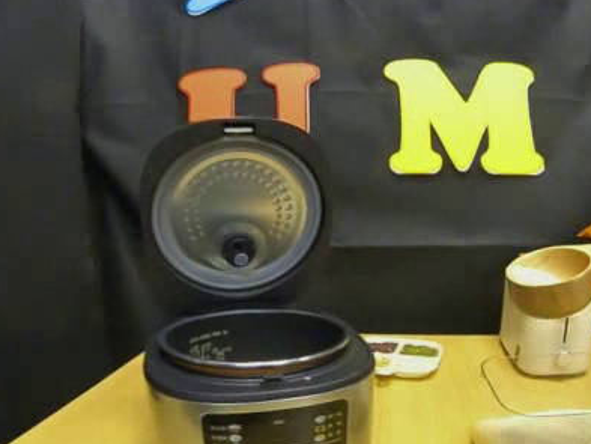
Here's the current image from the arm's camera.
> How far away from the viewer does pixel x=223, y=80 sit in cm?
108.8 cm
> how far is pixel x=349, y=98 from pixel x=494, y=175 in real life
[cm]
37.7 cm
> How far off is pixel x=342, y=18 from whoever took this picture in cm?
105.4 cm
